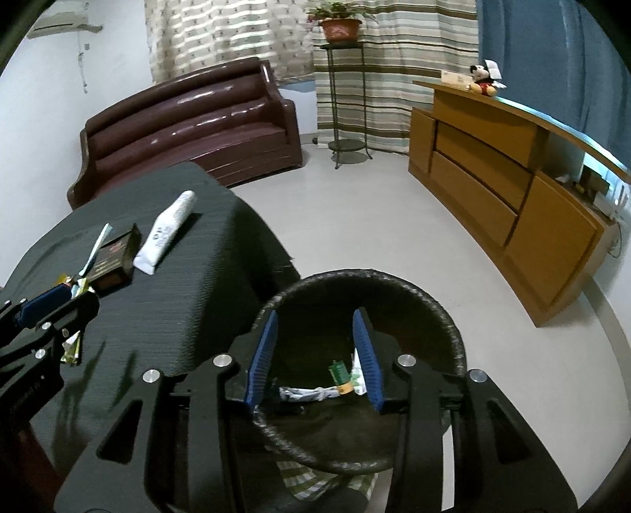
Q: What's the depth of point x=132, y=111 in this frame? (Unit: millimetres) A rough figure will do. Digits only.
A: 1321
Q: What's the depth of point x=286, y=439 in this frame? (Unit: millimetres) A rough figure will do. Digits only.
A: 164
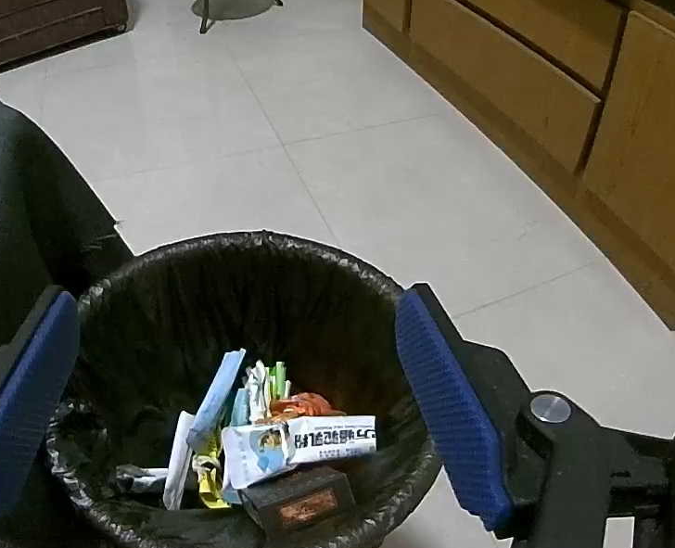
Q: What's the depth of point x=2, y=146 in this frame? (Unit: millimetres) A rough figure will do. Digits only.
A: 289
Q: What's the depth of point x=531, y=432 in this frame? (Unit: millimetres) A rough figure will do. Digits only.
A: 80
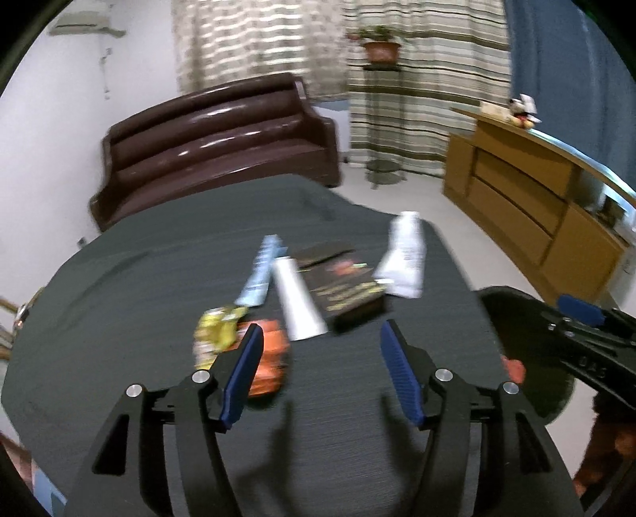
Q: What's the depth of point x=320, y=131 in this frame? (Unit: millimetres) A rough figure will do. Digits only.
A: 1524
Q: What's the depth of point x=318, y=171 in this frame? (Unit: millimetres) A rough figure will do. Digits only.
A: 1623
